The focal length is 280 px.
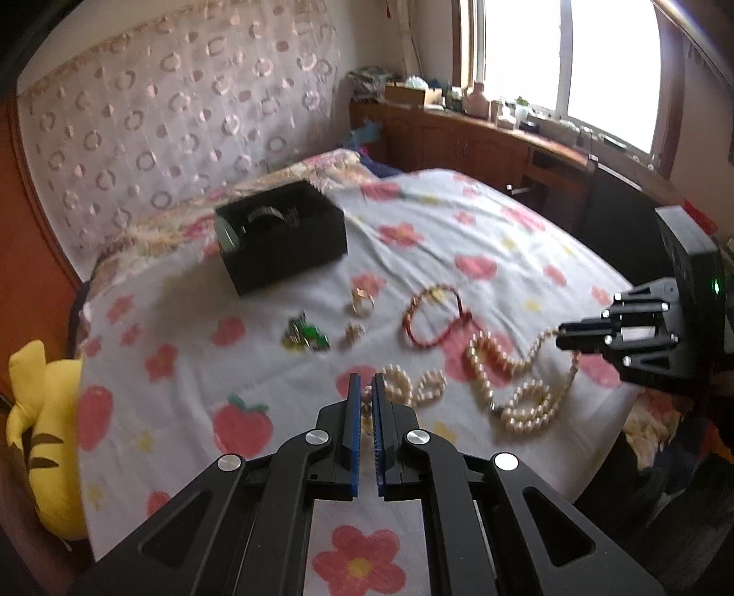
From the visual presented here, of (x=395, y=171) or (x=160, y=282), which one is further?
(x=395, y=171)

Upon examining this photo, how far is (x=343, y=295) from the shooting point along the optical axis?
0.875ft

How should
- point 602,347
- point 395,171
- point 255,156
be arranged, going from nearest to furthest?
point 602,347, point 395,171, point 255,156

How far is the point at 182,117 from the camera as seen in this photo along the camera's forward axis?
1.198m

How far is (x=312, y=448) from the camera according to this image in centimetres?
7.4

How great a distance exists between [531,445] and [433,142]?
68.56 inches

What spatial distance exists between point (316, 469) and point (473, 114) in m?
1.897

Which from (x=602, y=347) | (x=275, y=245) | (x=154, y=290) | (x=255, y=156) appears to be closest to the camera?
(x=602, y=347)

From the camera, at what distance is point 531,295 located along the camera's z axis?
260mm

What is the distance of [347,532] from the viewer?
0.433 ft

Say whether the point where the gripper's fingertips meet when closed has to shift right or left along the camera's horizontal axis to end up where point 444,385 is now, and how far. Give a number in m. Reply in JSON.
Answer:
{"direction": "right", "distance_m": 0.058}

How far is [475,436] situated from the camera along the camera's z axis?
171mm

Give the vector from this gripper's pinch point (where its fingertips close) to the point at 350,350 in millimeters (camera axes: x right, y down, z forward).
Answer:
(-13, -4, 94)

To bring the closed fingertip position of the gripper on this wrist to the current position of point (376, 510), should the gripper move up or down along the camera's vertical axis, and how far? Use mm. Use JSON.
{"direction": "down", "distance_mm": 86}

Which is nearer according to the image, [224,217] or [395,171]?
[224,217]

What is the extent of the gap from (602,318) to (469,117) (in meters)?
1.666

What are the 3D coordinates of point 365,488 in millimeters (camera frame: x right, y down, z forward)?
(-1, 110, 152)

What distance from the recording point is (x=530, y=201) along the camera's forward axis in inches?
40.35

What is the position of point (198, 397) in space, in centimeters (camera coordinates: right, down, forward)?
(-13.7, 7.0, 19.5)

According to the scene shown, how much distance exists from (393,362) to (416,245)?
0.528 feet

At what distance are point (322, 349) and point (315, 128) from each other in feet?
7.074

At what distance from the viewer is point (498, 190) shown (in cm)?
128.4

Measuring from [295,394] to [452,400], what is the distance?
0.377ft

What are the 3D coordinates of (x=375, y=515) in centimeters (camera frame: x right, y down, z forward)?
(0.6, 12.4, 13.9)

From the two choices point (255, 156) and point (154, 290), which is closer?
point (154, 290)

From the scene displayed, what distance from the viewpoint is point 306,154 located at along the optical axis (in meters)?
1.915

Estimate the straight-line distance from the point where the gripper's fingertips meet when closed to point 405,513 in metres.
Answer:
0.092
